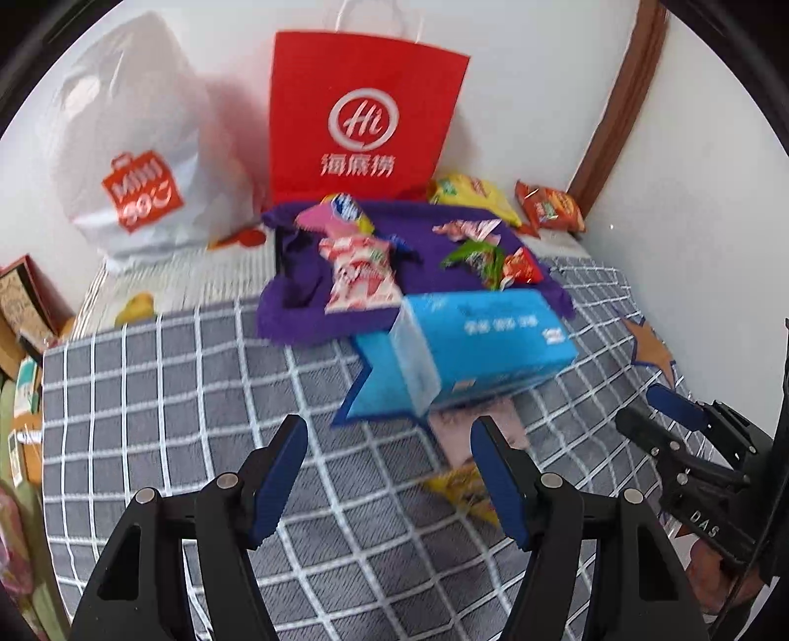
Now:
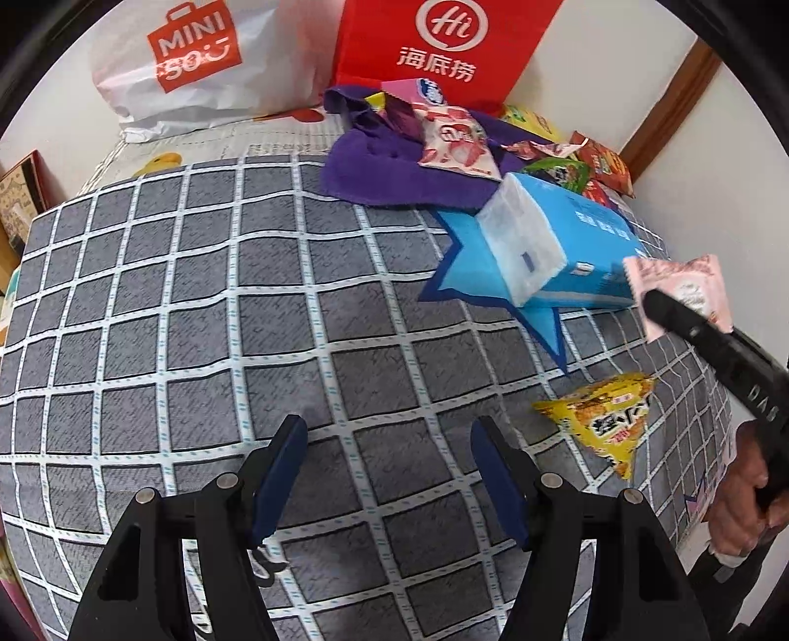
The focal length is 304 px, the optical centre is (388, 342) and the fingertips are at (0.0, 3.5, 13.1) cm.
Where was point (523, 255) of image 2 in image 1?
[418, 375]
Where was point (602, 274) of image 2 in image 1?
[492, 378]
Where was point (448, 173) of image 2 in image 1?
[347, 314]
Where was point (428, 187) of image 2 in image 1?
[336, 326]
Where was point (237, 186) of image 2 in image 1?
[196, 338]
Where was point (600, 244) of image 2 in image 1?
[487, 353]
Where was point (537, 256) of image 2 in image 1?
[424, 379]
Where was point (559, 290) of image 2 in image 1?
[449, 400]
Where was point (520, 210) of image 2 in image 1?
[412, 335]
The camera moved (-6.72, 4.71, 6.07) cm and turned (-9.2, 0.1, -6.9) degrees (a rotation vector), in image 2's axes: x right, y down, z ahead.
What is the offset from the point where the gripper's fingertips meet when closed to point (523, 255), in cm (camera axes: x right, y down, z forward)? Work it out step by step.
Match in image 1: (418, 375)
Lens distortion: too large to triangulate
Depth ~ 17.9 cm
Right of the camera ~ 8.8 cm
Down from the camera ~ -5.7 cm
From the fingertips = (right, down, depth) - fingertips = (8.8, -5.7, 17.9) - (0.0, 3.5, 13.1) = (8.8, -9.2, 4.8) cm
Between the fingers? no
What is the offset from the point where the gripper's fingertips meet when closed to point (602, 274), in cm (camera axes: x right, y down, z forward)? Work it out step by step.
Match in image 1: (492, 378)
Lens distortion: too large to triangulate
Depth ~ 16.0 cm
Right of the camera ~ 14.1 cm
Down from the camera ~ -4.4 cm
From the fingertips = (right, down, depth) - fingertips = (14.1, -4.4, 16.0) - (0.0, 3.5, 13.1) = (14.1, -7.9, 2.9) cm
Between the fingers? no
